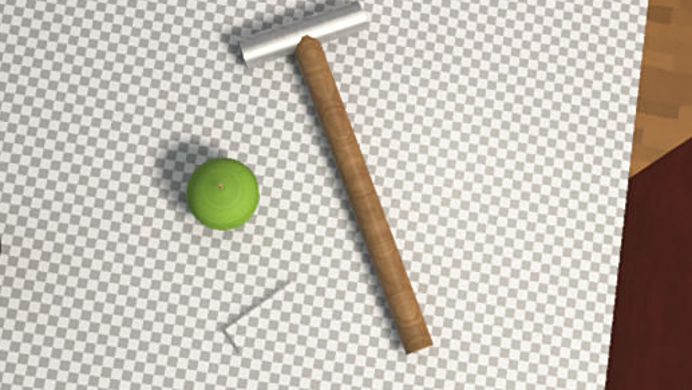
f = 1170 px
- the hex key at (246, 312) depth estimate (inches): 38.5
- camera depth of the hammer at (346, 150) (inches): 38.7
- the spot at (560, 193) z distance from camera (inches): 39.9
- the spot at (340, 123) depth (inches): 38.9
- the spot at (149, 87) depth (inches): 39.8
- Euclidean the spot at (560, 193)–the hex key at (246, 312) (inches): 11.4
- 3D dist the hammer at (346, 150) to the spot at (323, 31) (inches): 4.2
